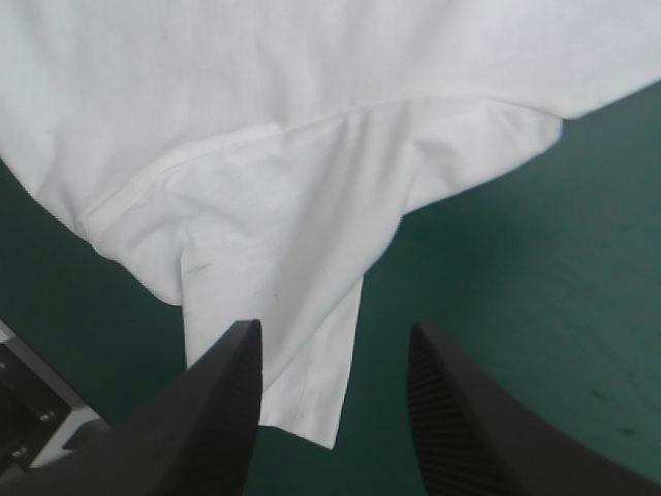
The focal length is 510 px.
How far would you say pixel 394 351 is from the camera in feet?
0.751

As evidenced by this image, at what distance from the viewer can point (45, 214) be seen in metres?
0.266

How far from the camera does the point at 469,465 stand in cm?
7.7

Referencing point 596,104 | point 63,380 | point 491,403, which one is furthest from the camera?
point 63,380

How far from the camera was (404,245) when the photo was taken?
22.0 cm

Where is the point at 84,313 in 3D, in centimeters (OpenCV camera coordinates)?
(-12.9, 4.7, 27.0)

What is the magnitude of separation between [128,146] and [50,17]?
0.073 m

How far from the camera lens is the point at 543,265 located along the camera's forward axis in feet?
0.682

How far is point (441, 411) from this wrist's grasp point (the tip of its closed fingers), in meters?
0.035

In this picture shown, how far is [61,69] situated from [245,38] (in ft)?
0.320

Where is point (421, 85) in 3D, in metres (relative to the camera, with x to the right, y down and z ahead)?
(0.038, -0.057, 0.209)

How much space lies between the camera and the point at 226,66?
0.231 meters

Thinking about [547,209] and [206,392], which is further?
[547,209]

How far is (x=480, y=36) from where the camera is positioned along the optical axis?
0.661ft

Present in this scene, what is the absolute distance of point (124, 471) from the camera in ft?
0.207

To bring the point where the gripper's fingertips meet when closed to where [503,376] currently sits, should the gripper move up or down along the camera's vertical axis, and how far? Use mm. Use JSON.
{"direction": "down", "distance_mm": 33}

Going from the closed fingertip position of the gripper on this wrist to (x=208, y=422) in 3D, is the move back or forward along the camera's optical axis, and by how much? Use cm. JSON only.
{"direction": "back", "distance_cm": 4.5}

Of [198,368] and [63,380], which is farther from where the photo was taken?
[63,380]

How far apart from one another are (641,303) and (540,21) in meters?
0.117

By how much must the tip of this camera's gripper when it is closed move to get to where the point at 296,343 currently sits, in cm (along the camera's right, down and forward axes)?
(-1.6, 2.2, 10.8)

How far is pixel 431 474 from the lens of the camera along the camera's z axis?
10.1cm

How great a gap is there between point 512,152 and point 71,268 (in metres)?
0.223

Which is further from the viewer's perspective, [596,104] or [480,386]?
[596,104]

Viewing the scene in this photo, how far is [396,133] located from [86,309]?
7.27 inches

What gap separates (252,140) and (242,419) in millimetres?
150

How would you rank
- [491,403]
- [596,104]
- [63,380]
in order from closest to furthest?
[491,403]
[596,104]
[63,380]

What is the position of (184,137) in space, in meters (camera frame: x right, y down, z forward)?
(-0.068, -0.040, 0.239)
